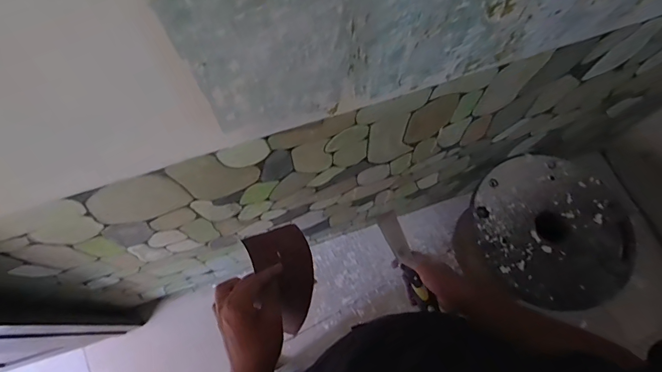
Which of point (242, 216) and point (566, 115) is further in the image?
point (566, 115)

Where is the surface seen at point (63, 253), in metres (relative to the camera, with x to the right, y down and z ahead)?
(-0.561, 0.140, 0.767)

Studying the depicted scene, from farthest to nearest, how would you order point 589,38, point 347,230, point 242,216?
1. point 347,230
2. point 242,216
3. point 589,38

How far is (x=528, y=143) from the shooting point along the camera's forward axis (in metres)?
1.278

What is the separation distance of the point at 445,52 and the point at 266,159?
0.365 m

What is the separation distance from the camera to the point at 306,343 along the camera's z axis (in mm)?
1397

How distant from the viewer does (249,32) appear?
1.334ft

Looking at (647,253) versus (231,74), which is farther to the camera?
(647,253)

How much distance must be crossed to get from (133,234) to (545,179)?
1259mm

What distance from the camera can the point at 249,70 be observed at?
468mm

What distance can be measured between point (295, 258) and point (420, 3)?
373 millimetres

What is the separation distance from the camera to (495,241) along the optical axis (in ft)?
3.984

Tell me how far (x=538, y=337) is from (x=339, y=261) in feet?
3.472

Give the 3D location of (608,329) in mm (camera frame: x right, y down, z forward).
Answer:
(1012, 524, 1456)

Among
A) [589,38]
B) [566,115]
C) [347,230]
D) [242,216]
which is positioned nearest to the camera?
[589,38]

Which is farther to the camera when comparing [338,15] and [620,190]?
[620,190]

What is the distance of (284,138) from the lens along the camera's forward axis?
2.169ft

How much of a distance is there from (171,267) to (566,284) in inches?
46.61

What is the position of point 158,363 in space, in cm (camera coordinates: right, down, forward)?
(-75.5, 77.2, 163.3)

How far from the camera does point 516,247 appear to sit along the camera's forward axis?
1217mm

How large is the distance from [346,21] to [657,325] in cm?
186.0

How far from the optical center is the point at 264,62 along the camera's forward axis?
461 mm

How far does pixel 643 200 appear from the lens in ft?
5.085
